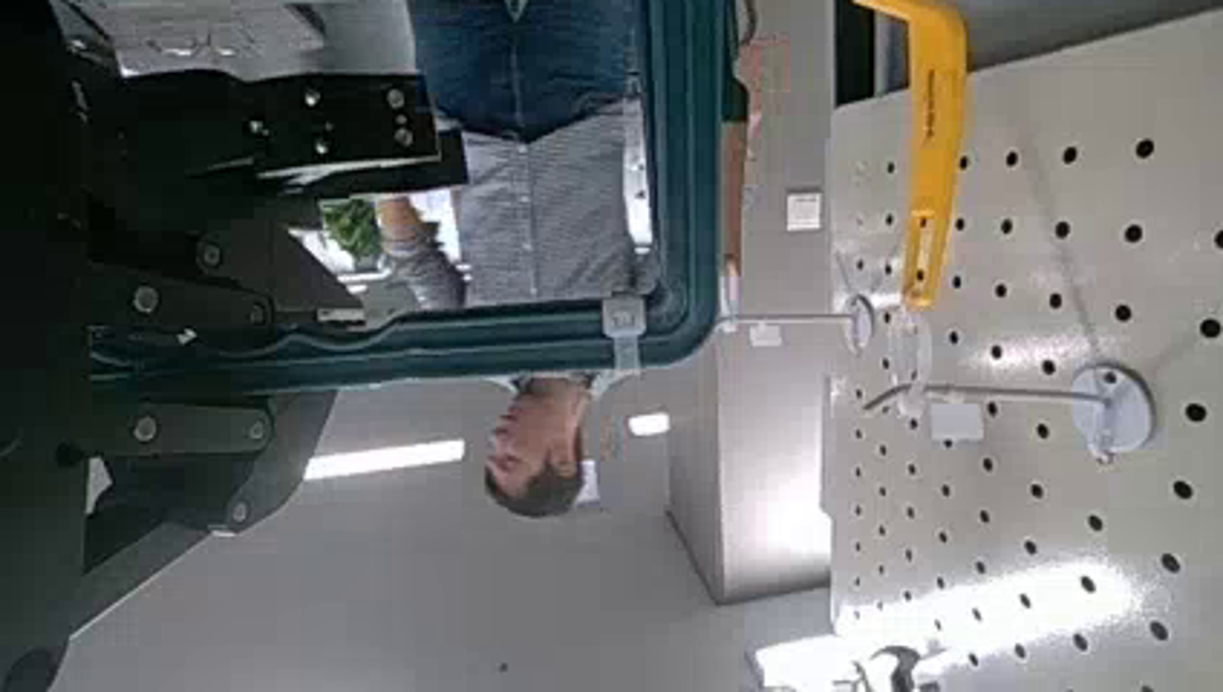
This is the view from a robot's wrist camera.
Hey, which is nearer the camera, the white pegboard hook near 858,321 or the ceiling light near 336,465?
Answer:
The white pegboard hook.
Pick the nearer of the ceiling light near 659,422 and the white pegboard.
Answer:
The white pegboard.
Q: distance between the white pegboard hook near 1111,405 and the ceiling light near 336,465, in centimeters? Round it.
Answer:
394cm.
